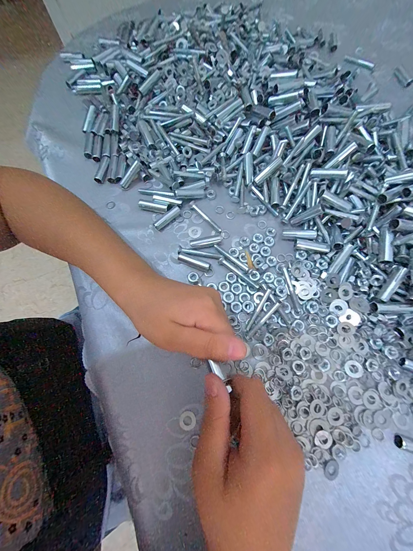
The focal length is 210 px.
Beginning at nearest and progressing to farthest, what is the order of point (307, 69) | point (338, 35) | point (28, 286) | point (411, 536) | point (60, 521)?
point (411, 536)
point (60, 521)
point (307, 69)
point (338, 35)
point (28, 286)

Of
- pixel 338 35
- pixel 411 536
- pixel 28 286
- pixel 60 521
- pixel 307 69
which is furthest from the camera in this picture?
pixel 28 286

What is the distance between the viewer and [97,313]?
0.244 m

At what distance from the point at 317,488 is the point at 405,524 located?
0.078 metres

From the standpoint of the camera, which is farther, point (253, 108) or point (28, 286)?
point (28, 286)

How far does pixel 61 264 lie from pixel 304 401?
1.158 meters

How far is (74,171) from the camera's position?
1.030 feet

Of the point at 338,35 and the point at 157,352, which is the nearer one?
the point at 157,352

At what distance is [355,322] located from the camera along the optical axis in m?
0.225

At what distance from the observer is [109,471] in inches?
12.33

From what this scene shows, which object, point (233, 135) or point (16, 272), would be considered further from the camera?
point (16, 272)

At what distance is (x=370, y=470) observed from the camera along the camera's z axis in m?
0.197

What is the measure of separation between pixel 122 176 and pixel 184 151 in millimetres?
92

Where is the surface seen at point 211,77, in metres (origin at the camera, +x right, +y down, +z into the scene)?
(0.007, -0.288, 0.308)

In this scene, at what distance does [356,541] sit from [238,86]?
1.702 ft

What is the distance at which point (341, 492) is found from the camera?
0.631 feet

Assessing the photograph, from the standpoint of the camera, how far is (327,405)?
210 millimetres

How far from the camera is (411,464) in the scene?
0.198 metres

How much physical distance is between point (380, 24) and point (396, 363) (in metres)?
0.623

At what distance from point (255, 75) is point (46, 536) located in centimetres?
68.2

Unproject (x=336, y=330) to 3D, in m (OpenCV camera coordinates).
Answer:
(0.141, 0.059, 0.230)

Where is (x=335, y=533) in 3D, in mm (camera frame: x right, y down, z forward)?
(112, 225, 185)

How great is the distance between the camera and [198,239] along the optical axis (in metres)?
0.264
